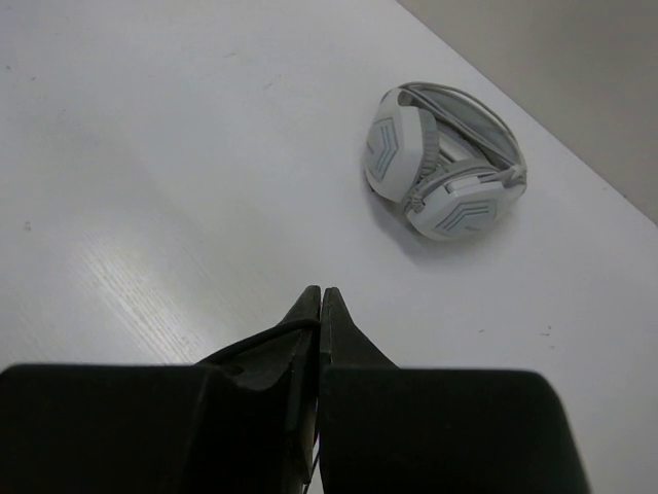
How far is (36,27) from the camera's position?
17.27 inches

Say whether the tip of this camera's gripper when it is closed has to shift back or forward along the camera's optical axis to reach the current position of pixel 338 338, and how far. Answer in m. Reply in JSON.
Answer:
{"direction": "back", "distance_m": 0.055}

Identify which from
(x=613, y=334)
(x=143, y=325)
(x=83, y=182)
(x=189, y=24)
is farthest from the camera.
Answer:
(x=189, y=24)

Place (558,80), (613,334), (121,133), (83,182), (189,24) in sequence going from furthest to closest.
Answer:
(558,80)
(189,24)
(613,334)
(121,133)
(83,182)

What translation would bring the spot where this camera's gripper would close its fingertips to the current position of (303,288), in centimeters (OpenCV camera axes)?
(-2.7, 2.4, 23.8)

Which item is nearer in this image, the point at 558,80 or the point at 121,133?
the point at 121,133

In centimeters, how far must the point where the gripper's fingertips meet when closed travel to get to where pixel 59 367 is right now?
11.7

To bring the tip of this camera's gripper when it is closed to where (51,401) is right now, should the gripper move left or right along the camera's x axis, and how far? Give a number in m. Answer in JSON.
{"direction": "left", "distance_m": 0.017}

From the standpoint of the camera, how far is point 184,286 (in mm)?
358

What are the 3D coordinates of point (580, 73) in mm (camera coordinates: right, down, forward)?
(324, -227, 533)

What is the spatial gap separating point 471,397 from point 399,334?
37.3 cm

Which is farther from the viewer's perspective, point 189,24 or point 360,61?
point 360,61

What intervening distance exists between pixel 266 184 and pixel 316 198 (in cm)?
5.4

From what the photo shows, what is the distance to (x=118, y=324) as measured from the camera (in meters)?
0.330

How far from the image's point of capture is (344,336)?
0.095 meters

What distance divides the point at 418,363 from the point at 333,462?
1.239 feet

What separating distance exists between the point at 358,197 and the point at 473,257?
14.8 centimetres

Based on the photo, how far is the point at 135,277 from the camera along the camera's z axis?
1.148 ft

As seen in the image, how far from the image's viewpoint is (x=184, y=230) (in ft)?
1.252

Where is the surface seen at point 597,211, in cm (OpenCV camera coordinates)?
(36.0, -4.5, 55.4)

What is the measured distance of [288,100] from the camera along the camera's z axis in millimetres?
491

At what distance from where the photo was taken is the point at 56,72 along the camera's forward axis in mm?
420

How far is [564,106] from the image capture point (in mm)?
570

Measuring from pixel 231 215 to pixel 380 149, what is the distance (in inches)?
6.39

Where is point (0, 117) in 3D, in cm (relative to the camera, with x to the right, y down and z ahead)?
(-32.2, -12.0, 38.1)

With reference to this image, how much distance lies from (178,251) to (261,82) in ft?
0.798

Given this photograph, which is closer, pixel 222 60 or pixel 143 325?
pixel 143 325
